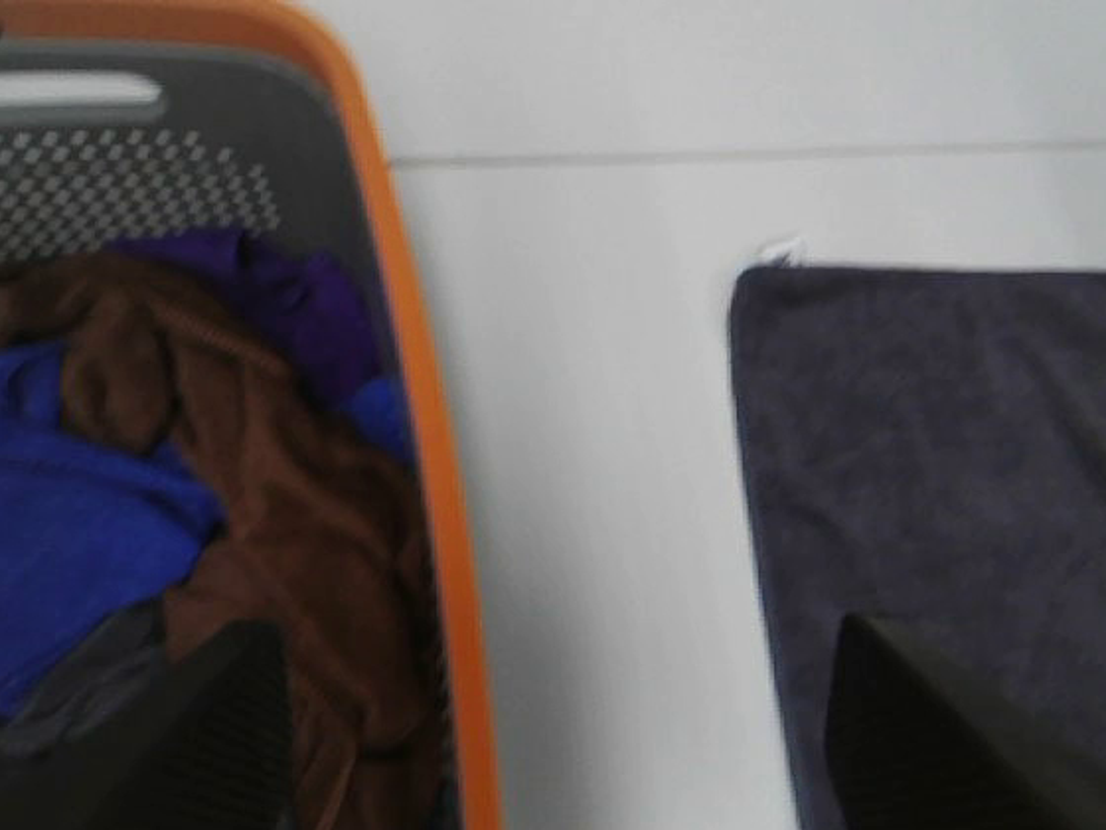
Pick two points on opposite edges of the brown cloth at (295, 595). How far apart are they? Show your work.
Physical span ≈ 26.6 cm
Edge pixels: (51, 263), (438, 788)
Apparent span = sqrt((438 - 51)^2 + (788 - 263)^2) = 652 px
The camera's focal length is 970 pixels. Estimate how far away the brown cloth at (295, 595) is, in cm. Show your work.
Distance = focal length * physical span / apparent span = 970 * 26.6 / 652 = 39.6 cm
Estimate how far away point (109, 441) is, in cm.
39.8
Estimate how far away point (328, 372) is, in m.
0.443
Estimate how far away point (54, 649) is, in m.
0.370
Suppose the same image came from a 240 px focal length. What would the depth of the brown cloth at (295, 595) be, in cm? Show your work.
Distance = focal length * physical span / apparent span = 240 * 26.6 / 652 = 9.8 cm
